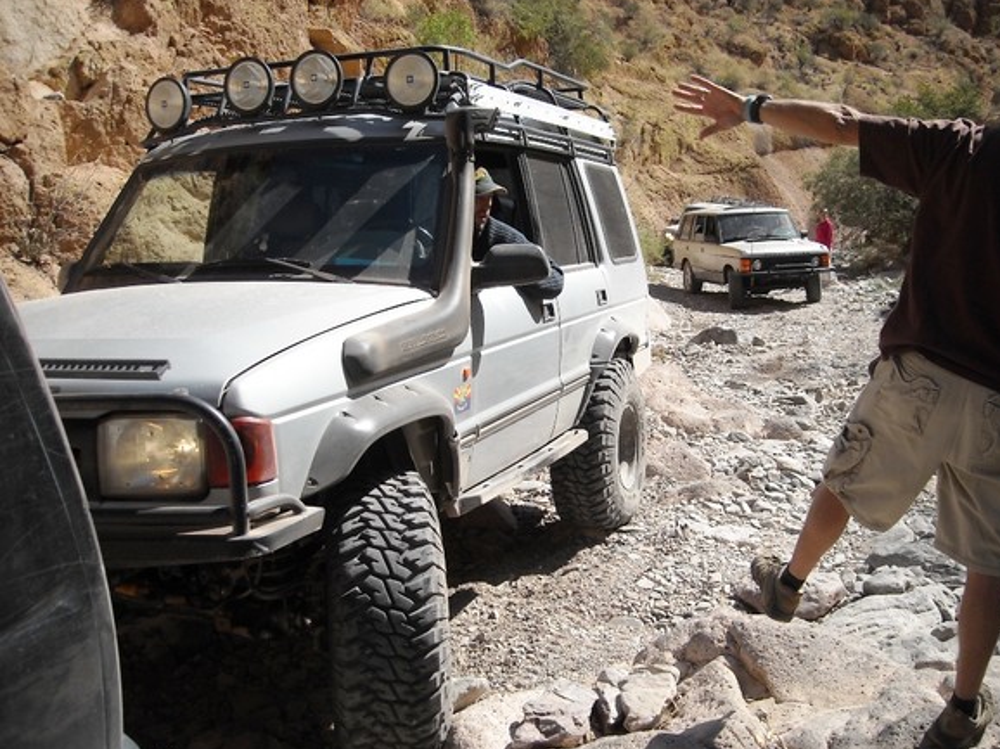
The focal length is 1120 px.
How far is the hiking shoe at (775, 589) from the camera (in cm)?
333.0
